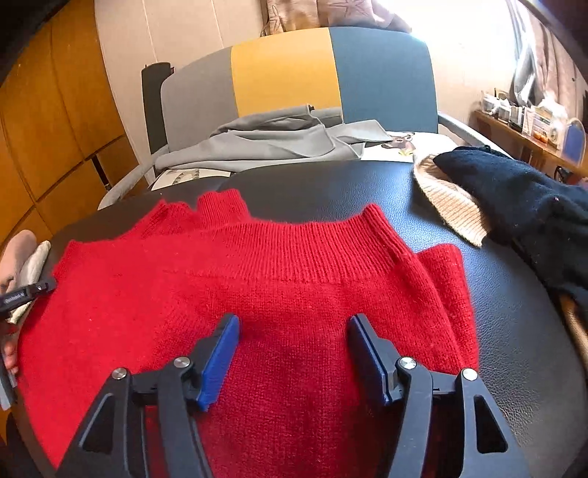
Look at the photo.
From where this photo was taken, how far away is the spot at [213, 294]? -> Roughly 5.8 in from the viewpoint.
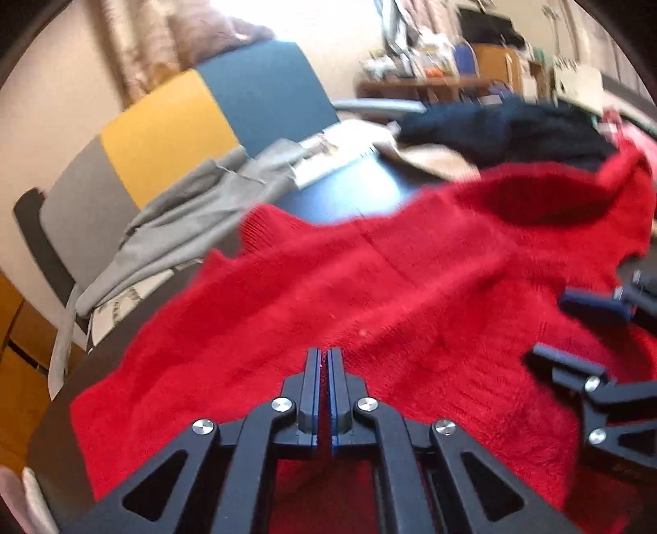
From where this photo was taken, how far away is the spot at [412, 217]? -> Roughly 7.3 in from the viewpoint.
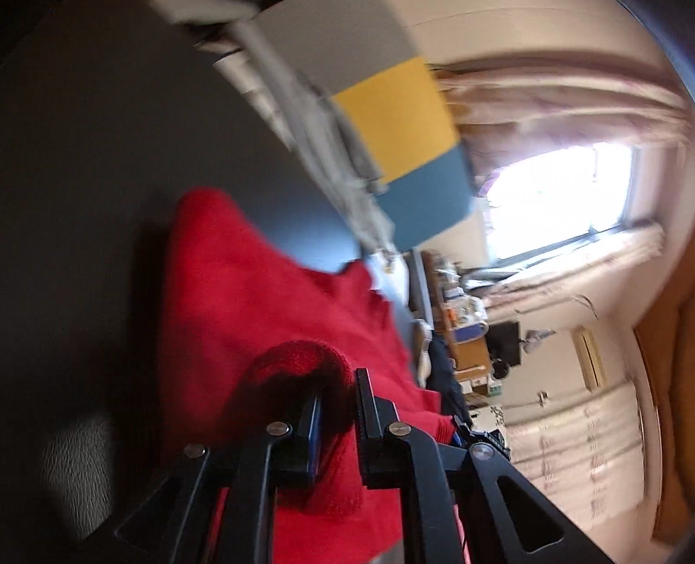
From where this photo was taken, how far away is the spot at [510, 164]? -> Roughly 36.1 in from the viewpoint.
